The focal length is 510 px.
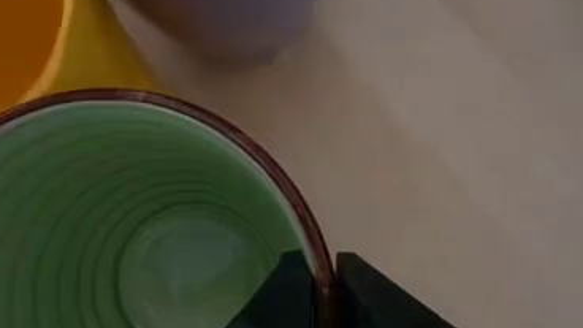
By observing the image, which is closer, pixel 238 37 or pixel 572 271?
pixel 238 37

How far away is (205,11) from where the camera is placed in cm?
16.5

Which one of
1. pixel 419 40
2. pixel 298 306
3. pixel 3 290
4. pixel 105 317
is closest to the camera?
pixel 298 306

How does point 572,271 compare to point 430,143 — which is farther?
point 572,271

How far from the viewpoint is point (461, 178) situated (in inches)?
7.89

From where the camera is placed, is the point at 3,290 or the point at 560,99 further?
the point at 560,99

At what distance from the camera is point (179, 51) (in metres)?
0.228

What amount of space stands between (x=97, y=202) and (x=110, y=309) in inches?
1.44

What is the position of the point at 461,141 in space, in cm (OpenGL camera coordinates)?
(6.7, 0.9, -20.4)

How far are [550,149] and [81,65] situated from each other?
0.170m

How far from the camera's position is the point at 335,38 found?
222 millimetres

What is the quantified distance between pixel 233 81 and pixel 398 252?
0.324ft

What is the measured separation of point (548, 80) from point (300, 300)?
336 mm

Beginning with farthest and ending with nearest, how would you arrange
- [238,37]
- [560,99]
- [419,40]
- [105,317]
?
[560,99]
[419,40]
[238,37]
[105,317]

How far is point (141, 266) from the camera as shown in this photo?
0.525 feet

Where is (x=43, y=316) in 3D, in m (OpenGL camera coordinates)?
(-0.063, -0.039, -0.127)

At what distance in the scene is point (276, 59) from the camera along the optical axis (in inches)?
8.73

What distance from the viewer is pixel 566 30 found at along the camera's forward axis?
1.194 feet

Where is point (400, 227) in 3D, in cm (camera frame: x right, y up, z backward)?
(4.2, -2.5, -19.7)

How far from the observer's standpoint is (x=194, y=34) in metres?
0.184

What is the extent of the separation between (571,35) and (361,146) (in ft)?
0.791

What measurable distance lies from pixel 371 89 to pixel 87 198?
0.410 ft

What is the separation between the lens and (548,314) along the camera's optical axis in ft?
1.040
